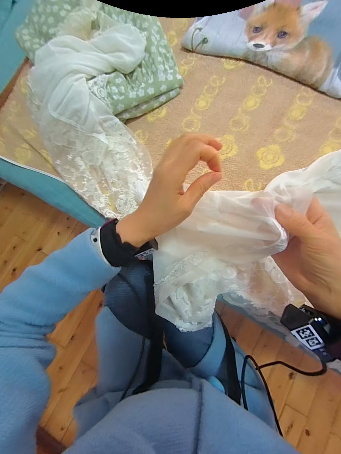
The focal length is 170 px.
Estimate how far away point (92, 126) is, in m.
0.297
